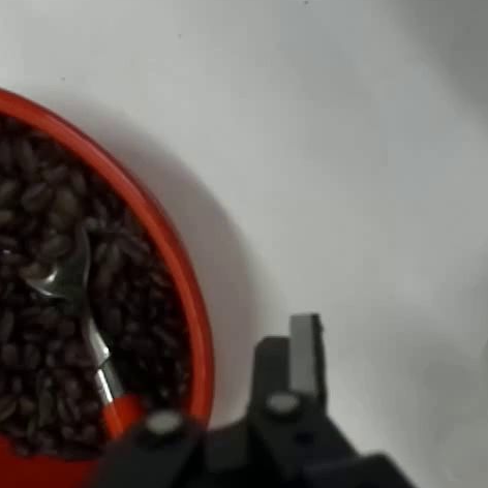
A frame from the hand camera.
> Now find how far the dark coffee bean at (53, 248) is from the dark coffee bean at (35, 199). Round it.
2 centimetres
